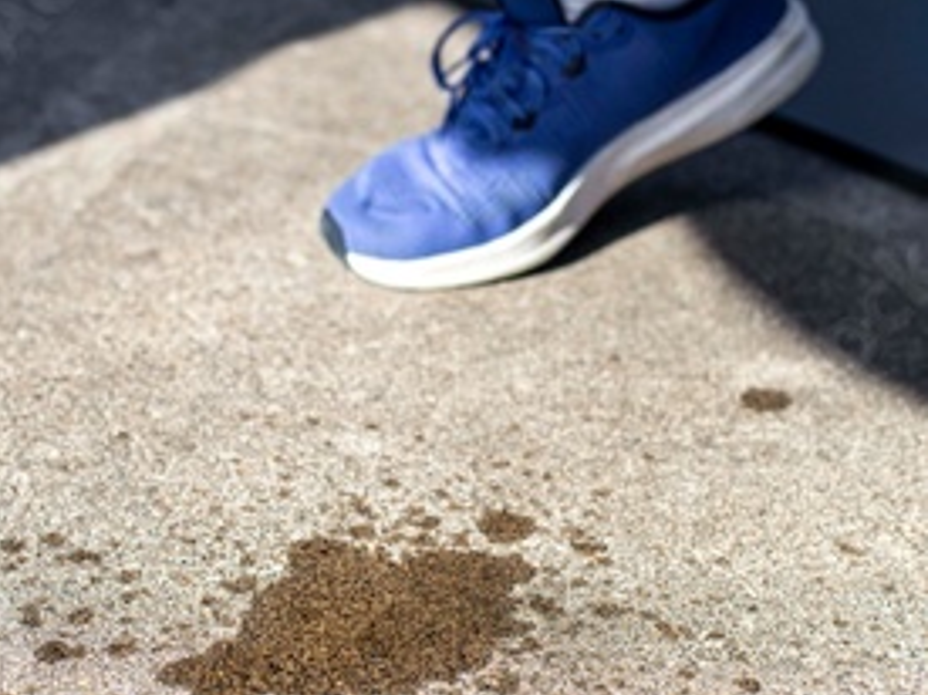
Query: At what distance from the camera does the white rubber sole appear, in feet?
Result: 5.2
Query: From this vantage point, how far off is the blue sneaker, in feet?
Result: 5.2
